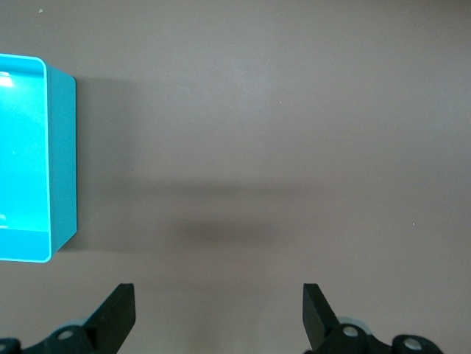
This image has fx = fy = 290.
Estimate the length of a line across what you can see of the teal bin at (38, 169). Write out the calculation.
Physical span ~ 31.9 cm
Opposite edges: (38, 58), (38, 261)
Span in pixels = 261 - 58 = 203 px
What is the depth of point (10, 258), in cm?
46.3
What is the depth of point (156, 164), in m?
0.545
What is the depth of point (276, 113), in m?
0.534
